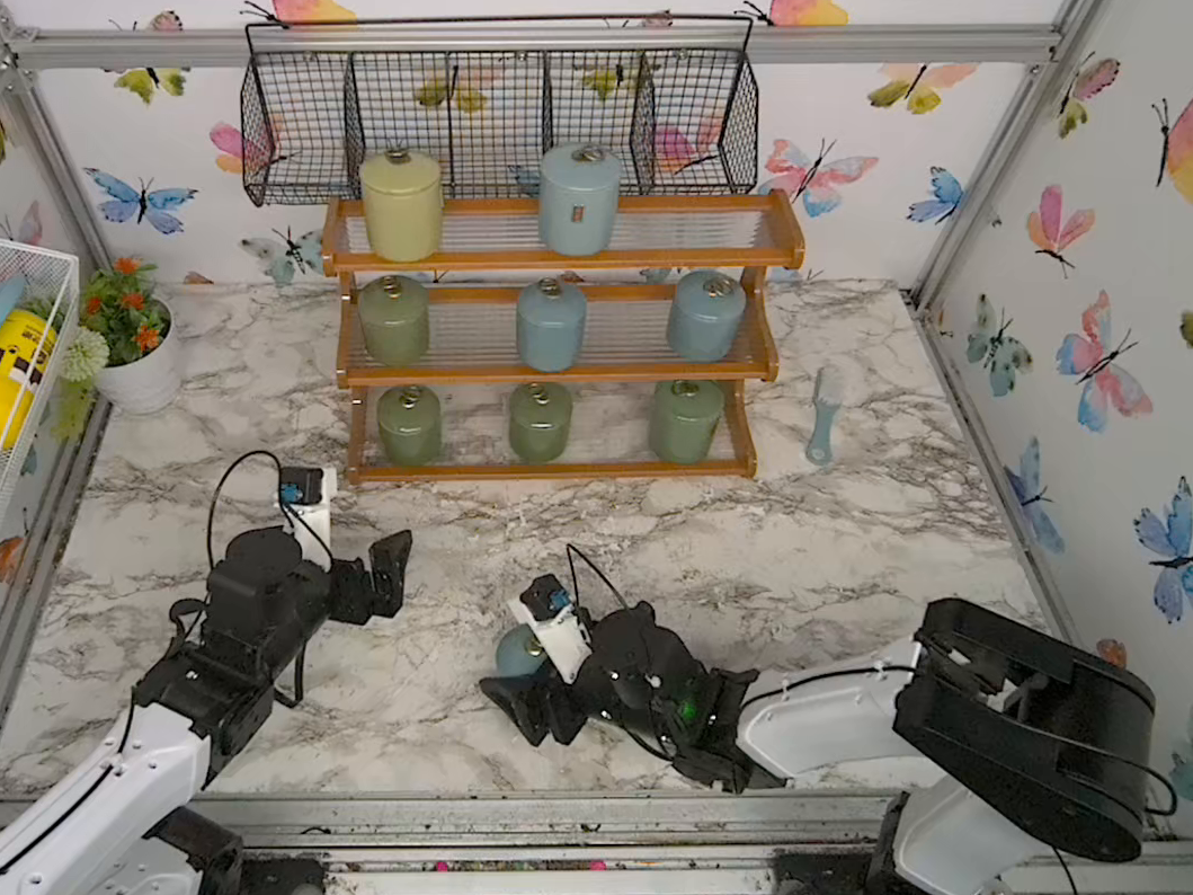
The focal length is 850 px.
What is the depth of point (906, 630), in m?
0.923
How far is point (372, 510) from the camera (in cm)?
101.9
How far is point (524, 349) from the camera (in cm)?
93.9
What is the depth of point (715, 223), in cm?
119.8
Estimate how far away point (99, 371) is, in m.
0.988
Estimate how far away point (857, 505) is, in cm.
102.1
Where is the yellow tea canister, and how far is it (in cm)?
(403, 188), 80.9 cm
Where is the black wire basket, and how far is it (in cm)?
(675, 99), 99.0 cm
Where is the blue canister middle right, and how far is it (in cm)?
(704, 312), 91.6 cm
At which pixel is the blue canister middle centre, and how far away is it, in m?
(551, 311), 0.914 m
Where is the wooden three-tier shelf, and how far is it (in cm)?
(505, 336), 96.1 cm
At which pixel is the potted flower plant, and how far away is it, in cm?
(124, 348), 103.3 cm
